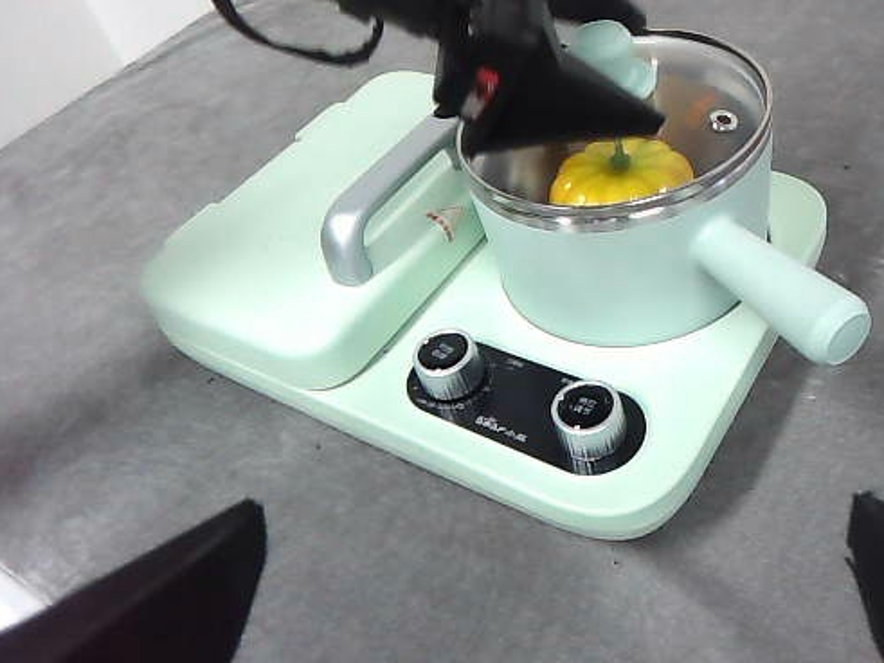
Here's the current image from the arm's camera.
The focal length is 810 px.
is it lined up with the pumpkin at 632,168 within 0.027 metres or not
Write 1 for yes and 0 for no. 0
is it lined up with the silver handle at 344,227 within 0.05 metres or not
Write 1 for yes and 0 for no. 0
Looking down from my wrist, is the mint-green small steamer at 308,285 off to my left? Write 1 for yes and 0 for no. 1
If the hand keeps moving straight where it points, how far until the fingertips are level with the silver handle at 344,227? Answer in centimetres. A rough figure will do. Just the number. 31
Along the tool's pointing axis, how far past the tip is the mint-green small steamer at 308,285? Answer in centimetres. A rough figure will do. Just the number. 32
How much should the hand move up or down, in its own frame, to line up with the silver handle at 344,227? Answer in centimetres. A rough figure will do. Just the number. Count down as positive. 3
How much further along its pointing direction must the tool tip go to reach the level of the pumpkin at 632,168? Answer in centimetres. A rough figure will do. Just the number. 32
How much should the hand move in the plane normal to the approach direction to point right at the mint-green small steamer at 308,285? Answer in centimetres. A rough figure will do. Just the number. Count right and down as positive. [-14, 7]
